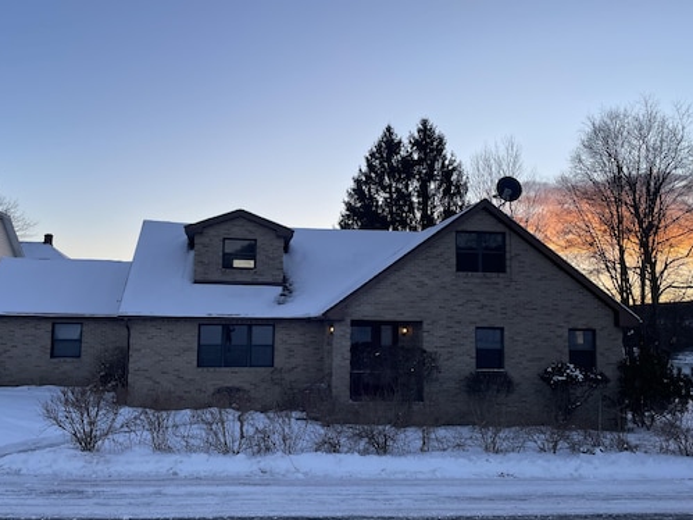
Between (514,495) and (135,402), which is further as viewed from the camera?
(135,402)

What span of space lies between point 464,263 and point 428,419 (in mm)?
7178

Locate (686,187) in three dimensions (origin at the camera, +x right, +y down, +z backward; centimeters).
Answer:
(1930, -412, -3315)

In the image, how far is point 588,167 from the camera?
3482 cm

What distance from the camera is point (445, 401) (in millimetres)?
18567

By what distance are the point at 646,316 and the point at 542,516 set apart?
29894 millimetres

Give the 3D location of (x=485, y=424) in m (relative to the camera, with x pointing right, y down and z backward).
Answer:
(3.13, 3.71, -13.04)

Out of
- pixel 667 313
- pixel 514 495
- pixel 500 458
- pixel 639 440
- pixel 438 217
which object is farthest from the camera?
pixel 438 217

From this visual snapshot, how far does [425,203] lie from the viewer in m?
47.6

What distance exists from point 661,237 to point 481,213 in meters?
19.1

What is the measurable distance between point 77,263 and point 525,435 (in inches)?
830

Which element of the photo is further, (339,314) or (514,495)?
(339,314)

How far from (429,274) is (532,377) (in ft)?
15.8

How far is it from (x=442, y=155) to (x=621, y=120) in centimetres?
1726

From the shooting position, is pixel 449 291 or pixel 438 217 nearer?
pixel 449 291

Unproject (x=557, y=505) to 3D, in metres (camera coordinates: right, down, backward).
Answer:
(3.26, 3.78, -8.88)

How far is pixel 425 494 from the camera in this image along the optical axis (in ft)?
30.8

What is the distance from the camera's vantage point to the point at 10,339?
2264 centimetres

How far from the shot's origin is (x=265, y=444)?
11758mm

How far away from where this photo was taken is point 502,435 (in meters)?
13.6

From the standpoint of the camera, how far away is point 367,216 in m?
47.7

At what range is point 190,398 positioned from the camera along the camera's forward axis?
19.6m

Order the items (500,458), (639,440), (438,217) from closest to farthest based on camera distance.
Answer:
(500,458) < (639,440) < (438,217)
